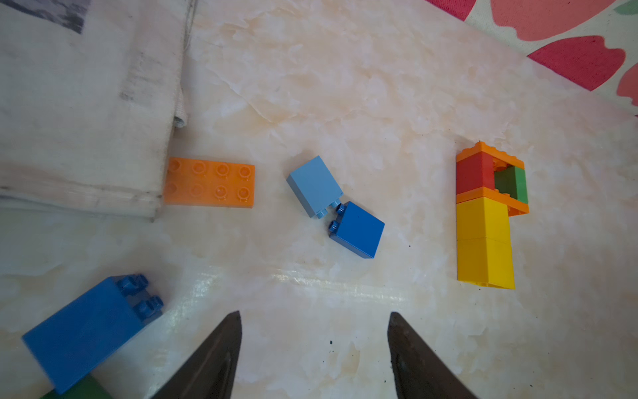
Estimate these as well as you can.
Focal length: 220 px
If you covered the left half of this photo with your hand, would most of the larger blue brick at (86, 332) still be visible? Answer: no
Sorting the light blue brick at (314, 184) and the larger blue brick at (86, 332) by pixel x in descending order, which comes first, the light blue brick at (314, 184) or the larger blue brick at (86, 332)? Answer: the light blue brick
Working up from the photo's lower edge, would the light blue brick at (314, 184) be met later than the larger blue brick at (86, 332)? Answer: yes
